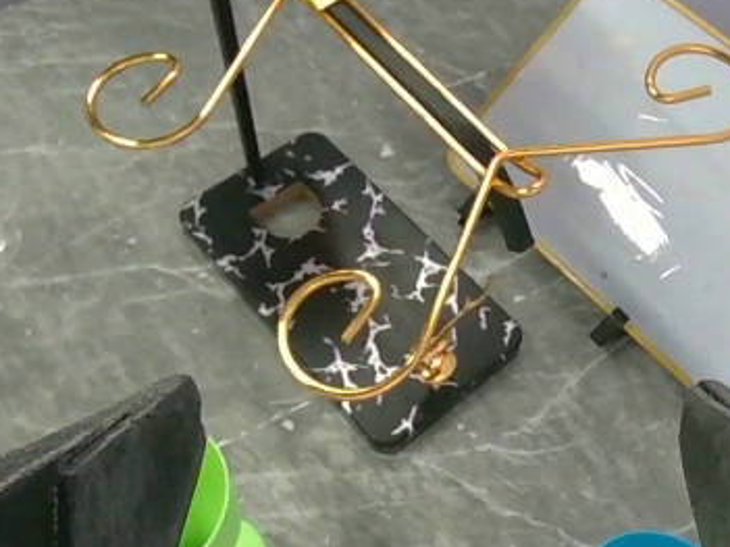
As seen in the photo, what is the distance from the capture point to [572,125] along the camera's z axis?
2.048 ft

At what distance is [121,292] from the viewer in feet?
2.13

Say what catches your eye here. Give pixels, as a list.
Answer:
- rack (416,115)

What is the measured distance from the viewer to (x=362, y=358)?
590 mm

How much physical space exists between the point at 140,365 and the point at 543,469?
0.984 ft

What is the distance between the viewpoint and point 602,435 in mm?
570

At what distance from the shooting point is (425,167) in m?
0.70

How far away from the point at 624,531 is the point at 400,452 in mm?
163

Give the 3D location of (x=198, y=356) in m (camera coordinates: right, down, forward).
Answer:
(-0.120, 0.061, 0.618)

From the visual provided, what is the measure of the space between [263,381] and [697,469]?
491mm

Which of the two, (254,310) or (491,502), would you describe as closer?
(491,502)

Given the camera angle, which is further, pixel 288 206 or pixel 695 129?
pixel 288 206

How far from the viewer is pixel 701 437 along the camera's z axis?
131 mm

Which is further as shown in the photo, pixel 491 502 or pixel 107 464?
pixel 491 502

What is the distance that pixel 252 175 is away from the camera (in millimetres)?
677

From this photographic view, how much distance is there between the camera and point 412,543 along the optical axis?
21.12 inches

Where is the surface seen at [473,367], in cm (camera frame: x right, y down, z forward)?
(7.8, 6.8, 58.4)

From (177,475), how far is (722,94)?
0.55 metres
